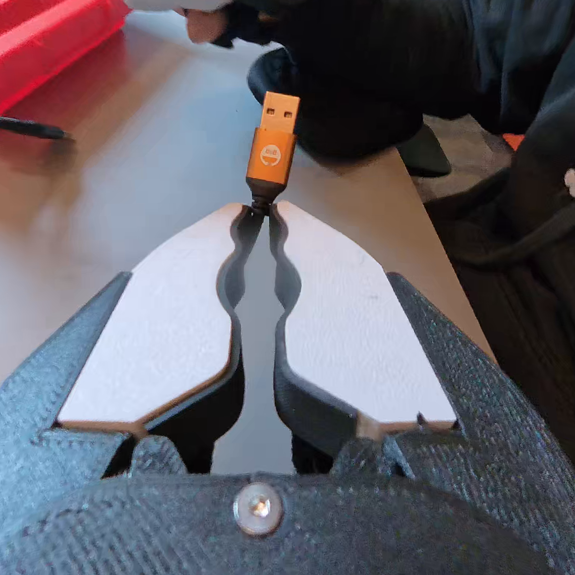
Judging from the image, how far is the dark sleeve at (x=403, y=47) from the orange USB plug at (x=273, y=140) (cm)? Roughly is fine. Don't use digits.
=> twenty-five centimetres
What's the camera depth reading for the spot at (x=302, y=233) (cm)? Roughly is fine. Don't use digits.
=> eleven centimetres
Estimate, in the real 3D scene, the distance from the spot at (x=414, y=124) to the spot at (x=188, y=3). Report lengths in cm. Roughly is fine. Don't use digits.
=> twenty-eight centimetres
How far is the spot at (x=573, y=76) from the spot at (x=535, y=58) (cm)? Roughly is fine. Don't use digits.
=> four centimetres
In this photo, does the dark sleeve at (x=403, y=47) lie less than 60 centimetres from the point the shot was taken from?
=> yes
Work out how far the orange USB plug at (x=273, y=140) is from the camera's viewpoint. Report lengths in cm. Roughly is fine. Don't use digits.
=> thirteen centimetres
